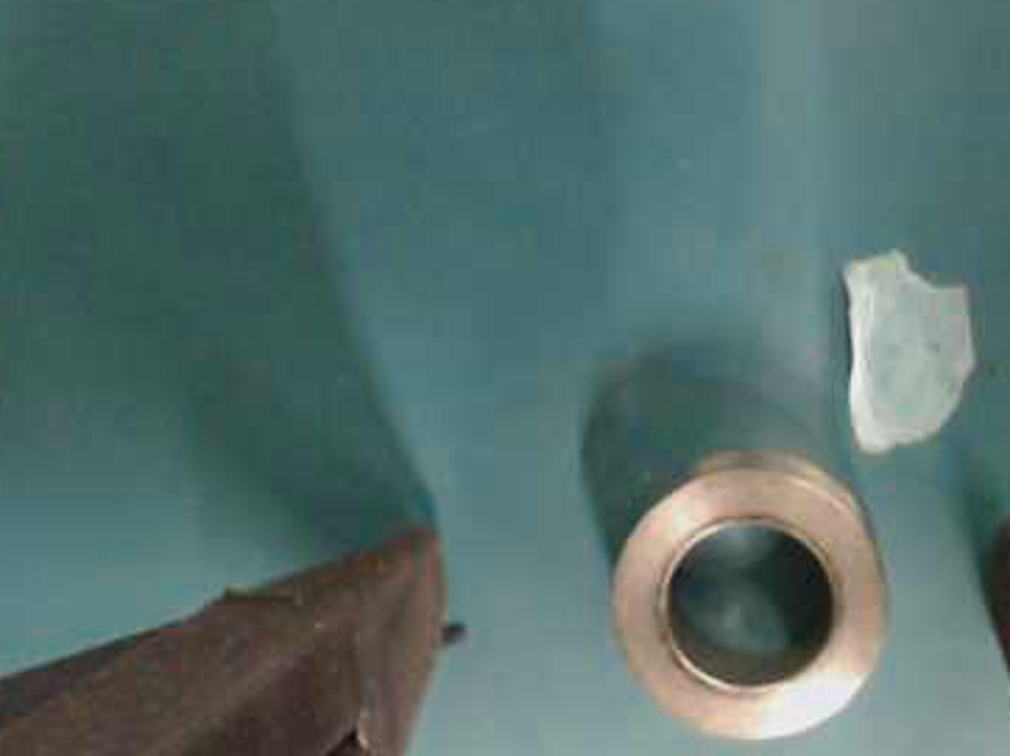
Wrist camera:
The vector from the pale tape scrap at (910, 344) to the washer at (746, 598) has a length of 3.0 centimeters.
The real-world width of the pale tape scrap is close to 1.2 centimeters.
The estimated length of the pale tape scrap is 1.8 centimeters.
